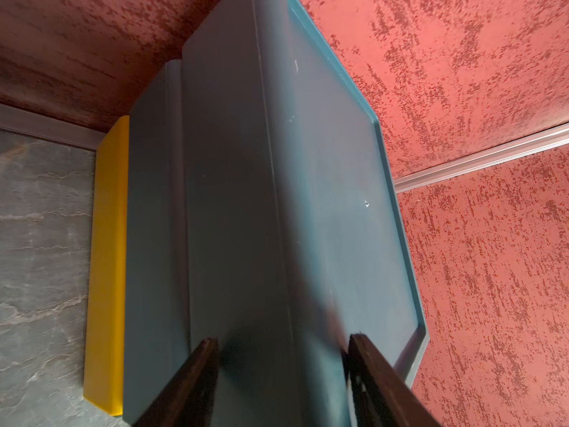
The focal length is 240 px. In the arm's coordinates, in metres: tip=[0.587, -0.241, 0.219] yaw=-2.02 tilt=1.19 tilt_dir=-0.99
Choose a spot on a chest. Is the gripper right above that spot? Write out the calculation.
Chest: at (277, 184)
Going straight down, the gripper lands at: (284, 347)
Offset right in the picture ≈ -0.027 m
Offset up in the picture ≈ 0.050 m
Picture right, in the arm's axes = (cos(yaw), sin(yaw)) = (cos(-2.02), sin(-2.02)) = (-0.434, -0.901)
Picture up, in the arm's axes = (-sin(yaw), cos(yaw)) = (0.901, -0.434)
Move = offset right × picture right + offset up × picture up = -0.027 × (-0.434, -0.901) + 0.050 × (0.901, -0.434) = (0.057, 0.003) m
New position = tip + move = (0.587, -0.241) + (0.057, 0.003) = (0.644, -0.238) m
Distance to move = √(0.057² + 0.003²) = 0.057 m
Lined up (within 0.02 m)? 0.057 ≥ 0.02, so no
